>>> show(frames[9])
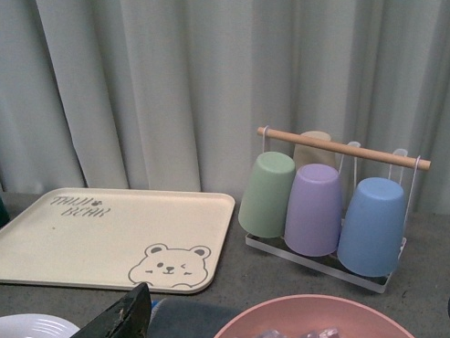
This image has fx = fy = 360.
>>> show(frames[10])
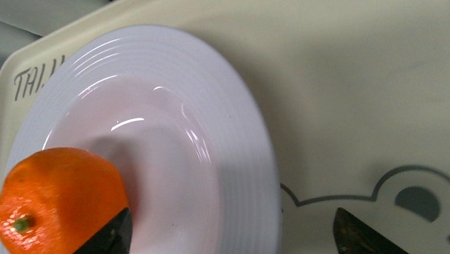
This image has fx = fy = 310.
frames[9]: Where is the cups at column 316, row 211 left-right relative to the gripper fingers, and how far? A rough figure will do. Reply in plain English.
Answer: The left/right displacement of the cups at column 316, row 211 relative to the tool tip is 6 centimeters to the right.
